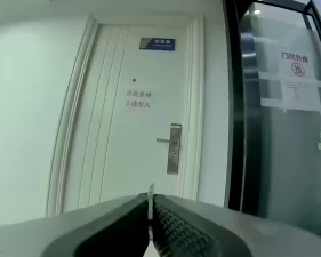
Prompt: Tell me the distance from the viewpoint to the spot at pixel 298,167.
Response: about 95.6 cm

Prompt: how far the spot at pixel 190,215 from the spot at pixel 151,217
Response: about 3.1 cm

Prompt: What's the camera depth reading for the spot at pixel 153,34?
Response: about 139.2 cm

Prompt: Assess if the spot at pixel 216,136 is at a larger distance from the camera than the spot at pixel 190,215.
Response: yes

Prompt: How far is the spot at pixel 176,149 from where the picture was taken?
Response: about 118.3 cm

Prompt: From where this photo was taken, how far away is the spot at pixel 275,200?
Response: about 92.2 cm

Prompt: Does the spot at pixel 151,217 lie beyond 20 cm of the camera?
Response: no

